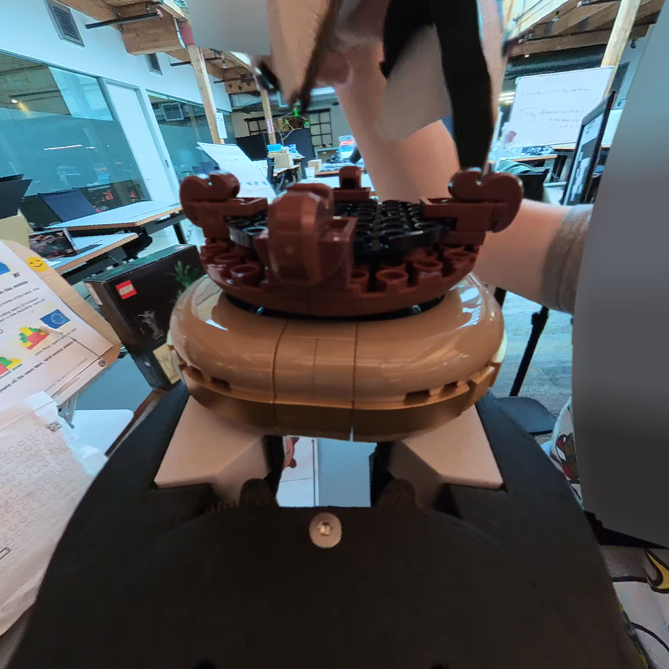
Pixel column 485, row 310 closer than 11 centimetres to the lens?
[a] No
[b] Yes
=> b
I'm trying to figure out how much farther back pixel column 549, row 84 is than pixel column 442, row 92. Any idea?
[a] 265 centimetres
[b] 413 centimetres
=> a
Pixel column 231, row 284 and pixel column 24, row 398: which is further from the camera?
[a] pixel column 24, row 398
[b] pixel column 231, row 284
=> a
